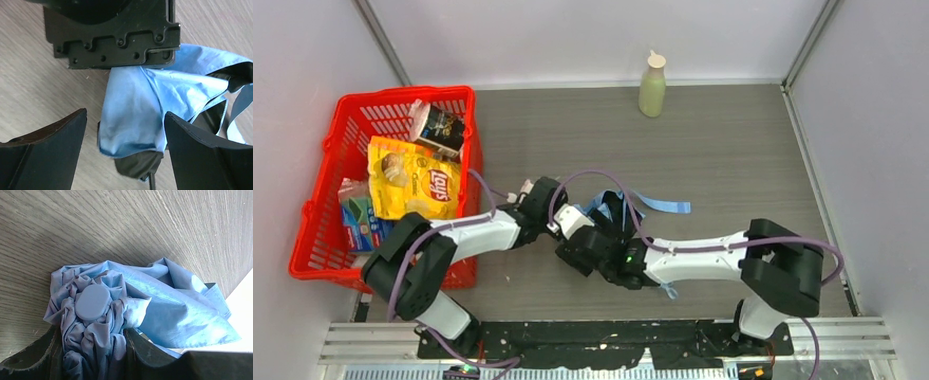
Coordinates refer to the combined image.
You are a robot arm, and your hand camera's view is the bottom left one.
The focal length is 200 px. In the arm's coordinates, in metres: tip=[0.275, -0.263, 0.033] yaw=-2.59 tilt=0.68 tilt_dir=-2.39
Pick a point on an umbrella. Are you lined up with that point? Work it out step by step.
Umbrella: pixel (175, 312)
Going straight down, the gripper lands at: (74, 304)
Offset right in the picture ≈ 0.047 m
Offset up in the picture ≈ 0.009 m (measured parallel to the ground, though from here the point appears below the landing spot)
Picture right, in the arm's axes = (cos(yaw), sin(yaw)) = (cos(-2.59), sin(-2.59)) = (-0.852, -0.524)
Picture up, in the arm's axes = (-sin(yaw), cos(yaw)) = (0.524, -0.852)
Move = offset right × picture right + offset up × picture up = 0.047 × (-0.852, -0.524) + 0.009 × (0.524, -0.852) = (-0.035, -0.032) m
Goal = tip + move = (0.275, -0.263) + (-0.035, -0.032) = (0.240, -0.295) m
Length of the move = √((-0.035)² + (-0.032)²) = 0.047 m
Lined up (within 0.02 m)? 0.047 ≥ 0.02, so no
